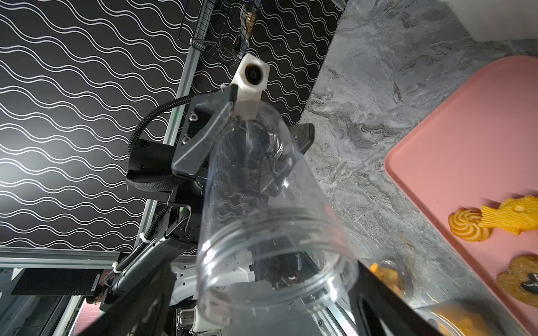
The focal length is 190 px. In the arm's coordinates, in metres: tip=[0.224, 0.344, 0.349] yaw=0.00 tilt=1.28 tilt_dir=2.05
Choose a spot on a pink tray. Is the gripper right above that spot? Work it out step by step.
Pink tray: pixel (464, 161)
Going straight down, the gripper lands at: (476, 285)
Gap right in the image ≈ 0.054 m (measured in the arm's xy plane; from this camera angle, the point appears left of the landing spot)
Gap up in the image ≈ 0.150 m
Image right, in the arm's axes = (cos(yaw), sin(yaw)) = (cos(0.00), sin(0.00)) = (1.000, 0.000)
Image up, in the arm's axes = (-sin(yaw), cos(yaw)) = (0.000, 1.000)
Move = gap right × image right + gap up × image up = 0.054 × (1.000, 0.000) + 0.150 × (0.000, 1.000) = (0.054, 0.150) m
New position = tip + move = (0.224, 0.344) + (0.054, 0.150) = (0.278, 0.494) m
Length of the move = √(0.054² + 0.150²) = 0.159 m
Lined up (within 0.02 m)? 0.159 ≥ 0.02, so no
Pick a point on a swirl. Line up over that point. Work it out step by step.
Swirl: pixel (464, 221)
Going straight down, the gripper lands at: (476, 285)
Gap right in the image ≈ 0.023 m (measured in the arm's xy plane; from this camera angle, the point appears left of the landing spot)
Gap up in the image ≈ 0.071 m
Image right, in the arm's axes = (cos(yaw), sin(yaw)) = (cos(0.00), sin(0.00)) = (1.000, 0.000)
Image up, in the arm's axes = (-sin(yaw), cos(yaw)) = (0.000, 1.000)
Move = gap right × image right + gap up × image up = 0.023 × (1.000, 0.000) + 0.071 × (0.000, 1.000) = (0.023, 0.071) m
New position = tip + move = (0.224, 0.344) + (0.023, 0.071) = (0.247, 0.415) m
Length of the move = √(0.023² + 0.071²) = 0.075 m
Already lined up (within 0.02 m)? 0.075 ≥ 0.02, so no
